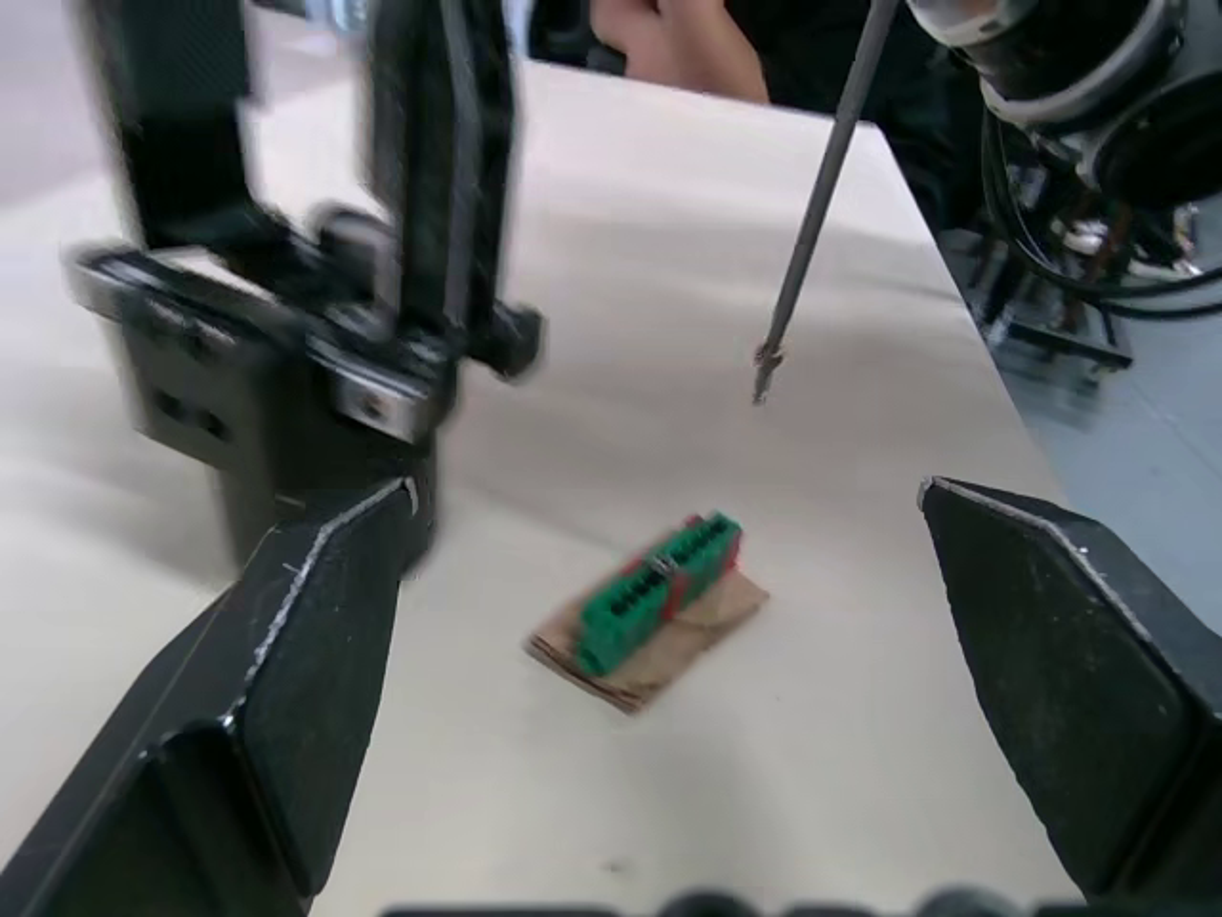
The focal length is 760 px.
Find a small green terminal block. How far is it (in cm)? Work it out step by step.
Position in the image: (676, 572)
Endpoints: (630, 563), (674, 614)
Size in the image = sqrt((674 - 630)^2 + (614 - 563)^2) = 67 px
True size: about 1.5 cm
Depth = focal length * true size / size in the image = 760 * 1.5 / 67 = 17.0 cm
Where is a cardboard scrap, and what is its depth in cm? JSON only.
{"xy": [732, 602], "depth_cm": 17.4}
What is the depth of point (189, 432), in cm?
13.7
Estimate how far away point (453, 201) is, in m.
0.117
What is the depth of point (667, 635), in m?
0.163
